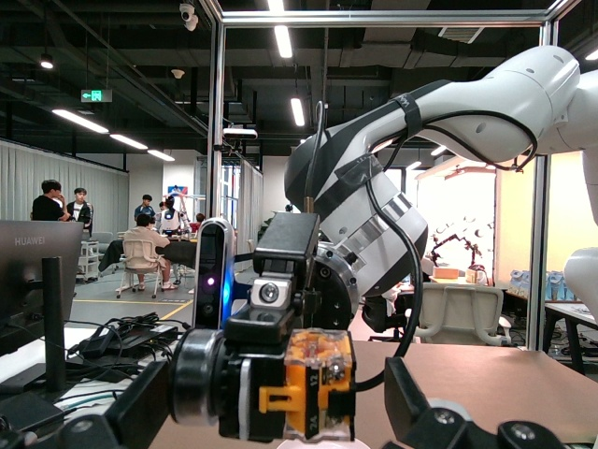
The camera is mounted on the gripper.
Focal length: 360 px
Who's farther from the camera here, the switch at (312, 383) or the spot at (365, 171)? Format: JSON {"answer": "spot at (365, 171)"}
